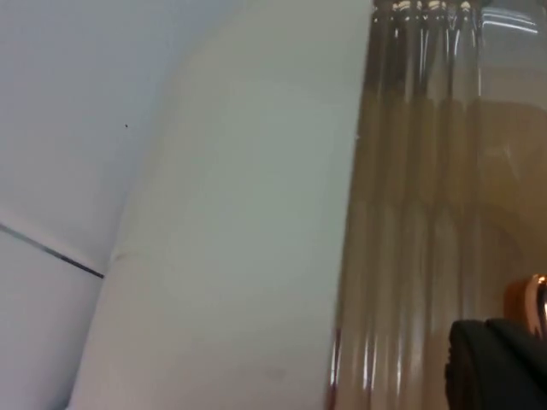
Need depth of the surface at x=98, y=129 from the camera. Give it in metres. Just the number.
0.406
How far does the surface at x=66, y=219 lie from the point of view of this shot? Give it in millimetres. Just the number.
402
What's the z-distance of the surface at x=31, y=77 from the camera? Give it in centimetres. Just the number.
33.8
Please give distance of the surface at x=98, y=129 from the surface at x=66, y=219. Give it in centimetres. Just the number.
7.3
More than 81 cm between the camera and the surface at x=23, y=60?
nope
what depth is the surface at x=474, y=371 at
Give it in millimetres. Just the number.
102
